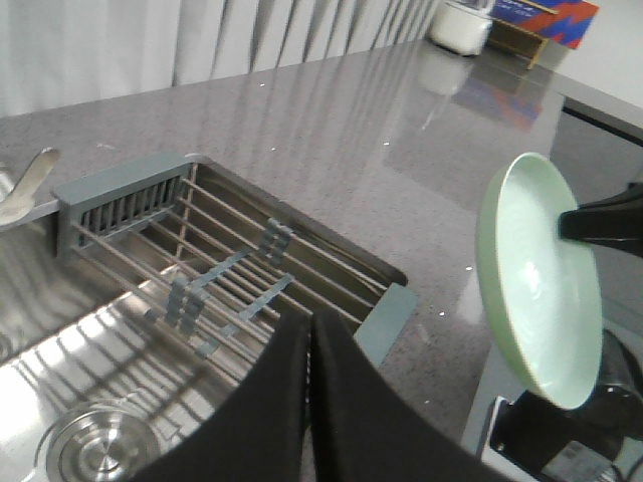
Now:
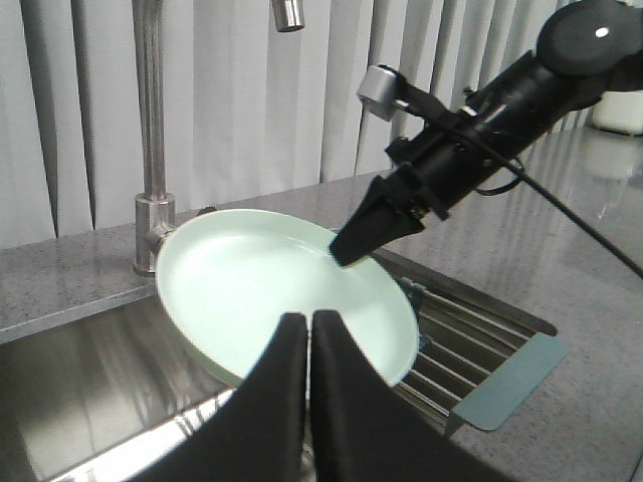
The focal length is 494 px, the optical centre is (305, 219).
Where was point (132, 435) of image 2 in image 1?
out of view
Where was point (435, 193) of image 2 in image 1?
moved
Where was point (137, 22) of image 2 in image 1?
out of view
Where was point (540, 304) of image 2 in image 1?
[392, 249]
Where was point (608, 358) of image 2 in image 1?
[446, 307]
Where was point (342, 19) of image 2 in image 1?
out of view
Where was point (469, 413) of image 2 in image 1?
hidden
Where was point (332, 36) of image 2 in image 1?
out of view
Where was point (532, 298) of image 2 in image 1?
[386, 242]
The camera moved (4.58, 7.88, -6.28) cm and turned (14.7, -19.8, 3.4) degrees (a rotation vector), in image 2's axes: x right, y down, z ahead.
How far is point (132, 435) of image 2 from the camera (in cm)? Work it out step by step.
In image 1: out of view, so can't triangulate
Depth by eye ≈ 50.7 cm
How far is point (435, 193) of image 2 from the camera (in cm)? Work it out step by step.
In image 1: it moved, so can't triangulate
Depth by eye ≈ 36.6 cm
